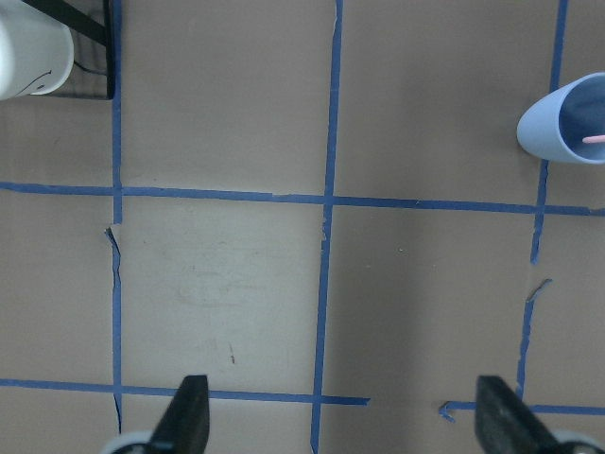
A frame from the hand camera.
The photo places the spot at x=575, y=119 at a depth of 0.463 meters.
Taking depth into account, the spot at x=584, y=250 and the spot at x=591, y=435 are 0.229 meters apart.
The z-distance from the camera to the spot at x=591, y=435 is 0.527 meters.
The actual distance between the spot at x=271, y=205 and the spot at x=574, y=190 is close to 0.342 meters.
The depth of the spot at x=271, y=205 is 0.497 meters.
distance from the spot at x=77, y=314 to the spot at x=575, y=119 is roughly 0.594 meters
